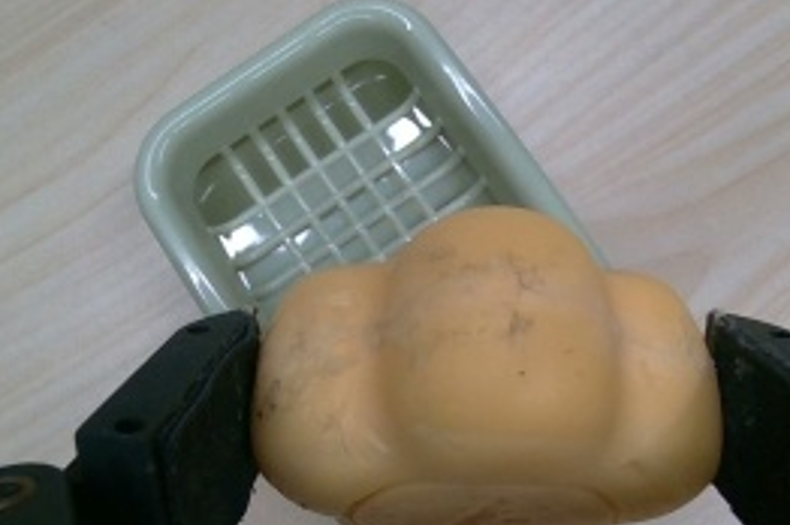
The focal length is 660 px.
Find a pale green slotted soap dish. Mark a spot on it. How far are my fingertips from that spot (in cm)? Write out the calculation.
Where the fingertips would meet: at (499, 368), depth ≈ 11.2 cm
Pale green slotted soap dish: at (345, 140), depth ≈ 17.3 cm
Ahead = object depth - fingertip depth = 17.3 - 11.2 = 6.1 cm
Right of the fingertips ≈ -3.5 cm
Down from the fingertips ≈ -5.9 cm
Total distance = √(ahead² + right² + down²) = √(6.1² + (-3.5)² + (-5.9)²) = 9.2 cm
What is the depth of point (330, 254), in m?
0.176
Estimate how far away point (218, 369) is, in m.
0.080
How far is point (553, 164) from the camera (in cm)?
19.0
